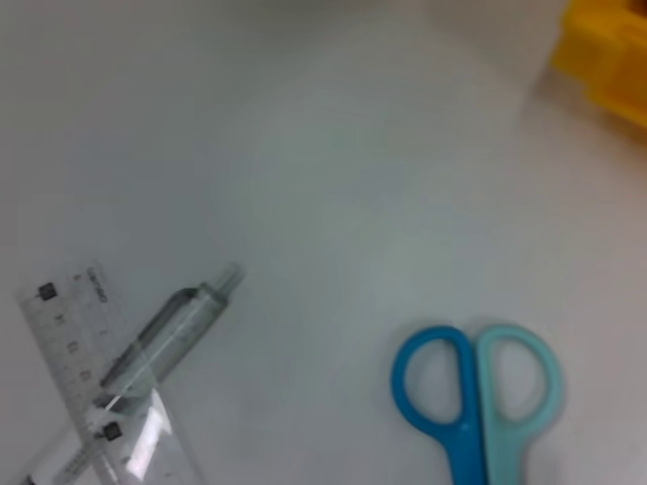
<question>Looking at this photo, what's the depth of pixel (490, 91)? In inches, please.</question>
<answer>That's 8.5 inches.</answer>
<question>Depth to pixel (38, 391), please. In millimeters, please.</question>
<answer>It's 210 millimeters away.</answer>
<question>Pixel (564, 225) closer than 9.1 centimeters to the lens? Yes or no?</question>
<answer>No.</answer>
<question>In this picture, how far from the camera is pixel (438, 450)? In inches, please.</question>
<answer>Somewhere near 7.7 inches.</answer>
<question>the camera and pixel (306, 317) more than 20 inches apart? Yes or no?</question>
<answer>No.</answer>
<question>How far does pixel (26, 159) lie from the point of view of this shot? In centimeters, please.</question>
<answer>Roughly 22.5 centimeters.</answer>
